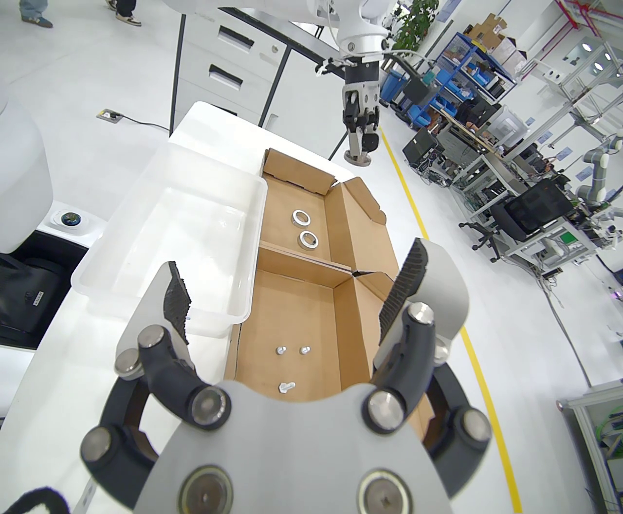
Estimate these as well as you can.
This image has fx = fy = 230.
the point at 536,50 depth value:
4.06 m
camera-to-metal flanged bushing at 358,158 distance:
0.45 m
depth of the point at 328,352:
0.43 m
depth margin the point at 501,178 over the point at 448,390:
3.11 m
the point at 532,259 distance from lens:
3.34 m
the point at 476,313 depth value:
2.11 m
